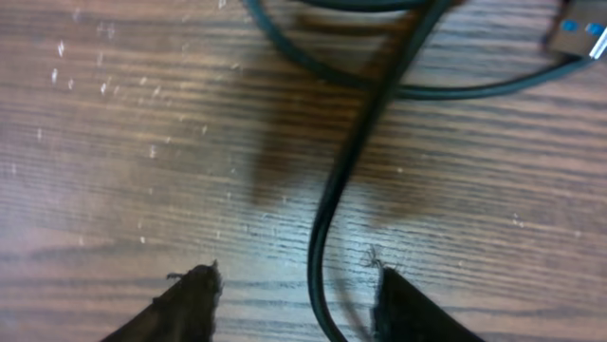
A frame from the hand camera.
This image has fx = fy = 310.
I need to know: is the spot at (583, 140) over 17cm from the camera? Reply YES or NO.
NO
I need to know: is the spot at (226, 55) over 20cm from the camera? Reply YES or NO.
NO
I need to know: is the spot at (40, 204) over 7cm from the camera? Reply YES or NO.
YES
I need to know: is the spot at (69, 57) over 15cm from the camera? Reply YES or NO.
NO
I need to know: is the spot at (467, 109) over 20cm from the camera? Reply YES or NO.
NO
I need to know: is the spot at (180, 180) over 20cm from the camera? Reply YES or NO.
NO
